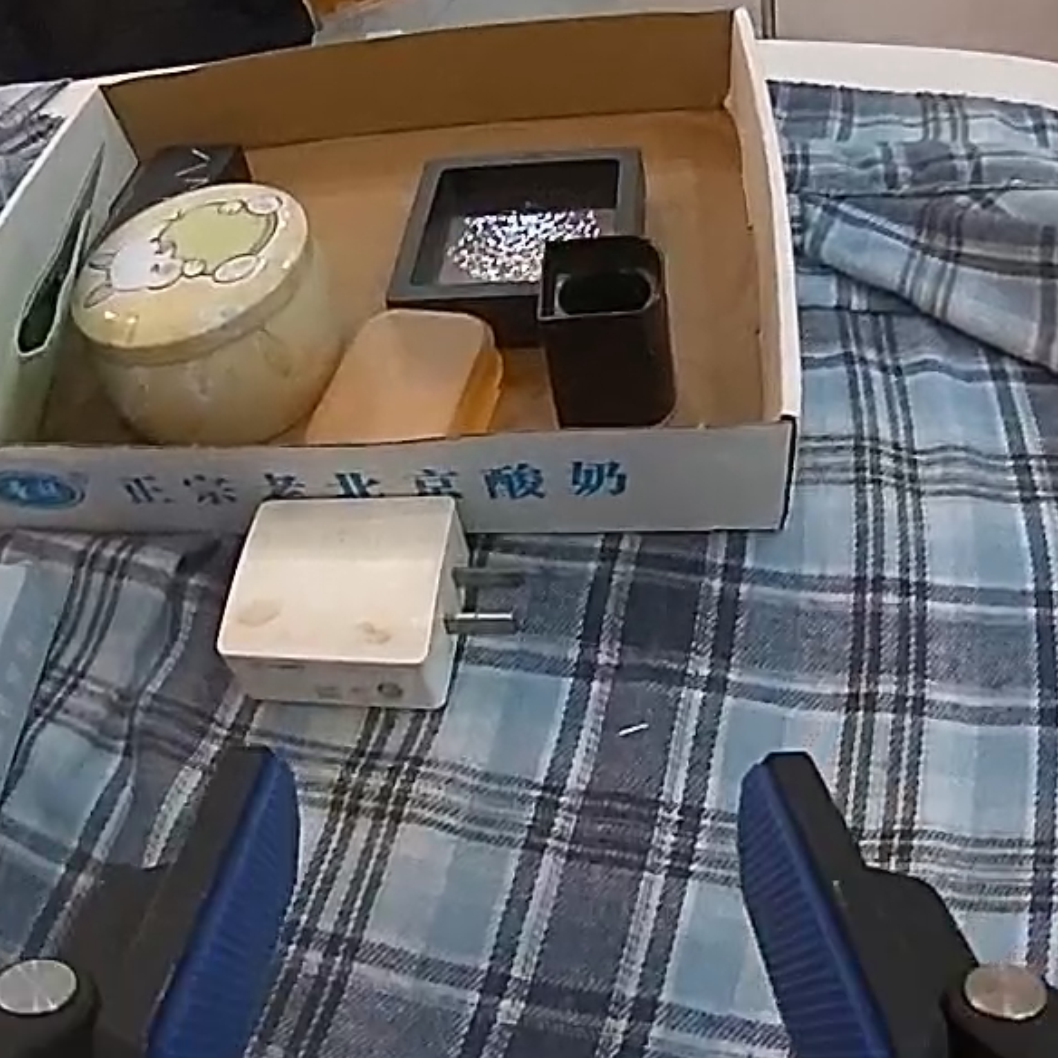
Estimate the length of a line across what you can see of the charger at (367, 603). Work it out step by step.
True size ≈ 4.7 cm
Opposite edges: (367, 500), (367, 705)
Apparent size = 705 - 500 = 205 px
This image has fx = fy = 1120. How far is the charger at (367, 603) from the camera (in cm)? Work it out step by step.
Depth = focal length × true size / apparent size = 1120 × 4.7 / 205 = 25.7 cm
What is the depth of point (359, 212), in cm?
35.8
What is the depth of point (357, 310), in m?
0.33
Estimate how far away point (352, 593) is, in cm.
23.8
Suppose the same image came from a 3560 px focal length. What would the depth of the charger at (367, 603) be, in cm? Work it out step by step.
Depth = focal length × true size / apparent size = 3560 × 4.7 / 205 = 81.6 cm
